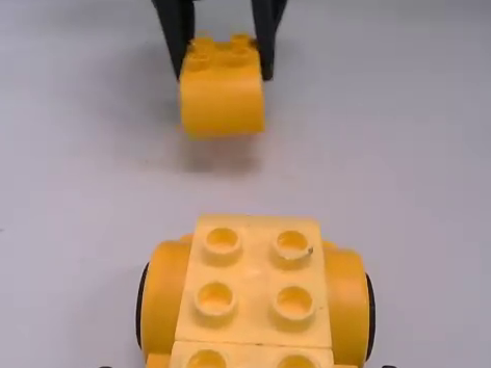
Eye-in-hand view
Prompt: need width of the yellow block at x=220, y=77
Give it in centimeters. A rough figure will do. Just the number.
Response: 3

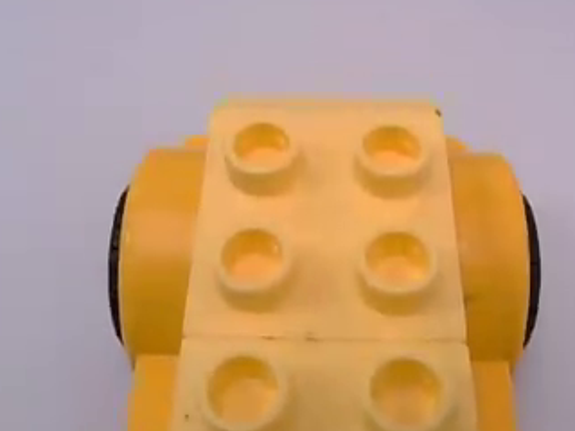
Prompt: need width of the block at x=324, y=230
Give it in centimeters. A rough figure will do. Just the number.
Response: 3

